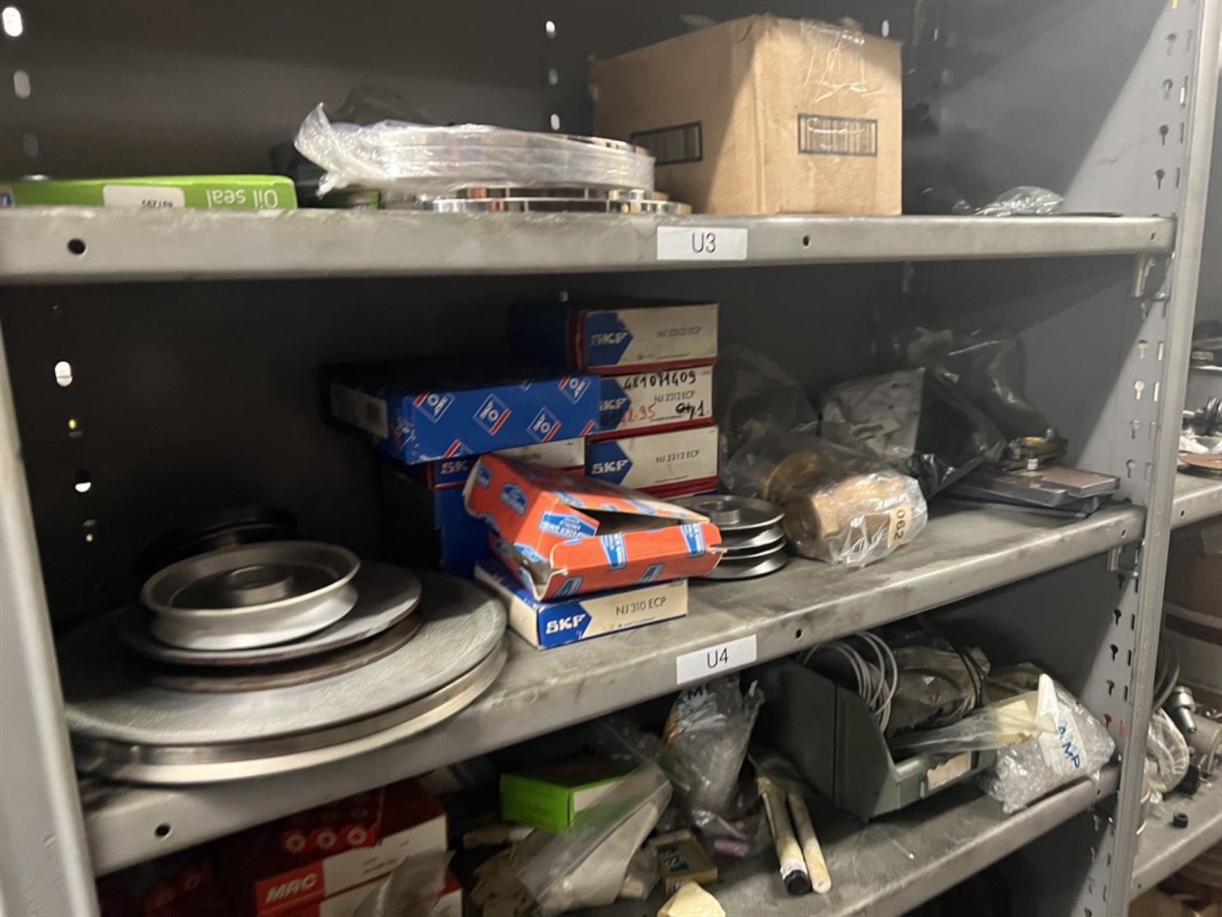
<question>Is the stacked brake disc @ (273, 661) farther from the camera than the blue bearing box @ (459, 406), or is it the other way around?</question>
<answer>blue bearing box</answer>
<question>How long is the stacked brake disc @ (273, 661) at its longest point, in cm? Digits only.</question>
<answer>30.2</answer>
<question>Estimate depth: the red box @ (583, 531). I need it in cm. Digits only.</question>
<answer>97.6</answer>
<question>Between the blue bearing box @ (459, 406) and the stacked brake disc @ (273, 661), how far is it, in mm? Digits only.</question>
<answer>253</answer>
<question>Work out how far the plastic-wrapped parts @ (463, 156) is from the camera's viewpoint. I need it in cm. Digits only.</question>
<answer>88.4</answer>
